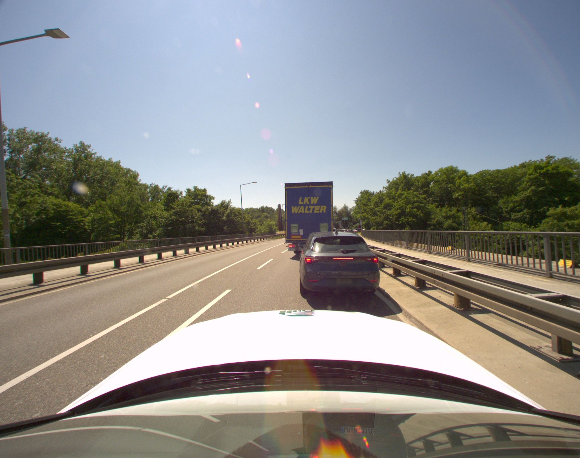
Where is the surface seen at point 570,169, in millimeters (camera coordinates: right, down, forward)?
(65850, -13796, 51781)

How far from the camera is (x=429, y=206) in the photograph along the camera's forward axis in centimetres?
5079

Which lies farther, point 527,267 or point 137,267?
point 137,267

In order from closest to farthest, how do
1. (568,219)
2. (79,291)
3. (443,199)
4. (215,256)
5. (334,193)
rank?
(79,291)
(334,193)
(215,256)
(568,219)
(443,199)

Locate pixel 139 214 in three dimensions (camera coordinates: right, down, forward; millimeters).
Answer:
(-27434, -2302, 38427)

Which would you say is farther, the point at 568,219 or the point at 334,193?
the point at 568,219

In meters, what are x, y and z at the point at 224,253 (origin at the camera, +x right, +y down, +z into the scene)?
(-4.72, 1.75, 14.73)

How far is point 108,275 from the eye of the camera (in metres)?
7.65

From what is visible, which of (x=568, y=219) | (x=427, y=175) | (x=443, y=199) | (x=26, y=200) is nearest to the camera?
(x=26, y=200)

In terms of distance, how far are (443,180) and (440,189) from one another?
3.97m

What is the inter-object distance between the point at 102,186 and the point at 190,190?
33.9 m

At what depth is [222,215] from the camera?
35595 millimetres

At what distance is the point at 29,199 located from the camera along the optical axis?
103ft

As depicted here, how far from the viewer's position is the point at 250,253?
14146 millimetres

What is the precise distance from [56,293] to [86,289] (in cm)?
56

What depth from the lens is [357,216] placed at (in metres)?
50.5

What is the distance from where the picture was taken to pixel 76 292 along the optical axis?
18.5 feet

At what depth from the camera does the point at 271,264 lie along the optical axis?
9.57 meters

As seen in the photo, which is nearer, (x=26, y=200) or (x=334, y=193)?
(x=334, y=193)

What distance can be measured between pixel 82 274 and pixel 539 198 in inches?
2763

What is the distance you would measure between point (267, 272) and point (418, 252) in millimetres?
7213

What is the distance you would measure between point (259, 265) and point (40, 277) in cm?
731

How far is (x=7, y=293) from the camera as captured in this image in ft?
17.7
